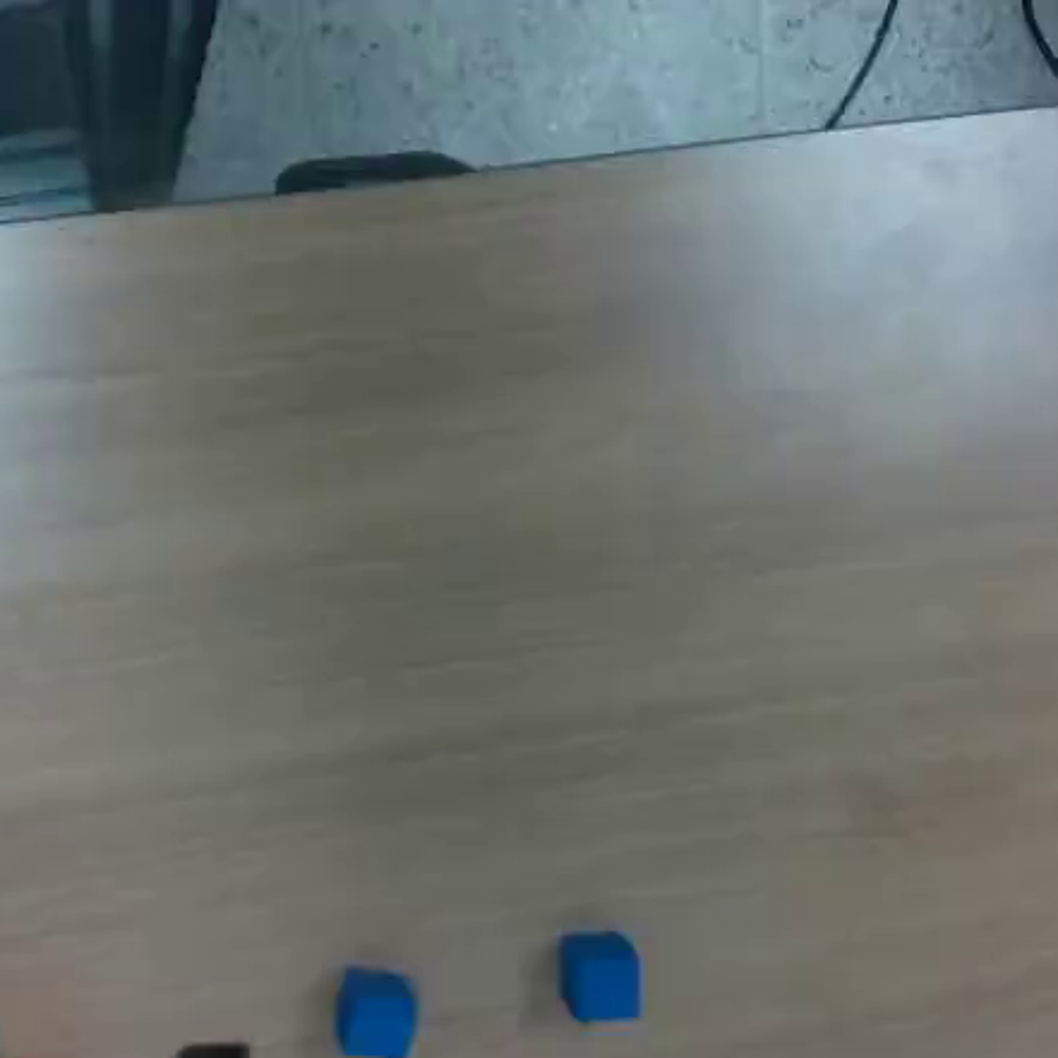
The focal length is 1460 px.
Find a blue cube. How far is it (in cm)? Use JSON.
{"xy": [377, 1006], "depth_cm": 55.7}
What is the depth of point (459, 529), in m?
0.566
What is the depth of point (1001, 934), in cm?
62.5
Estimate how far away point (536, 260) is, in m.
0.557
